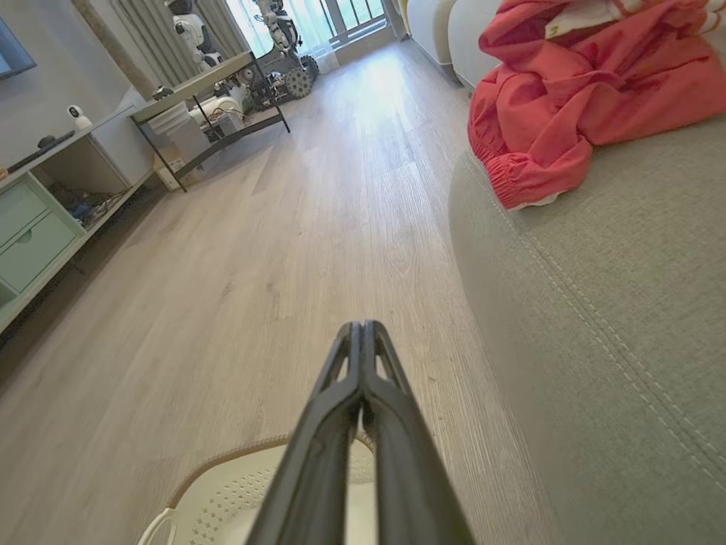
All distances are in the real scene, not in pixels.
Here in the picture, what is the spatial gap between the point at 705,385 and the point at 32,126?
2.838m

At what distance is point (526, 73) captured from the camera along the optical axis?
0.985ft

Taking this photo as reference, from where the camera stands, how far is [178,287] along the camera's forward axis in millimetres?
1299

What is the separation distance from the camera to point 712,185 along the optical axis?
0.741 ft

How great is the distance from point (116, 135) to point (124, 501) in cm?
193.7

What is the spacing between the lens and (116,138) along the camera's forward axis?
77.63 inches

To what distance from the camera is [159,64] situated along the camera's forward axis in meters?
3.066

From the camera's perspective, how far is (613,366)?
203 millimetres

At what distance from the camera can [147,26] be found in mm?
2920

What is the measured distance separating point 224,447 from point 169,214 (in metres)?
1.624

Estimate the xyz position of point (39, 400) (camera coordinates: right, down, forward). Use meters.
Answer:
(-0.982, 0.390, 1.109)

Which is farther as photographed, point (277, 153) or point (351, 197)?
point (277, 153)

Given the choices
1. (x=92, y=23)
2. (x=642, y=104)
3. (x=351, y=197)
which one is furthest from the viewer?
(x=92, y=23)

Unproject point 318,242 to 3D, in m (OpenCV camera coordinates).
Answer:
(-0.135, -0.090, 1.141)

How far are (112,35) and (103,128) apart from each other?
92.1 centimetres

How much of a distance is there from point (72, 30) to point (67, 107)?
698mm

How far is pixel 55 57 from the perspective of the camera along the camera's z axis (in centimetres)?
229.4

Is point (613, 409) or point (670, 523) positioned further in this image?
point (613, 409)

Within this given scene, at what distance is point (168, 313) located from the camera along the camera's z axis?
118.5cm

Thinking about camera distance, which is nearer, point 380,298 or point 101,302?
point 380,298

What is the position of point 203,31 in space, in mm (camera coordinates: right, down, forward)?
(-1191, -1803, 2761)

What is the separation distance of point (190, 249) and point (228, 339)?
0.708 meters

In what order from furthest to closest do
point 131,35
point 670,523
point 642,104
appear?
1. point 131,35
2. point 642,104
3. point 670,523
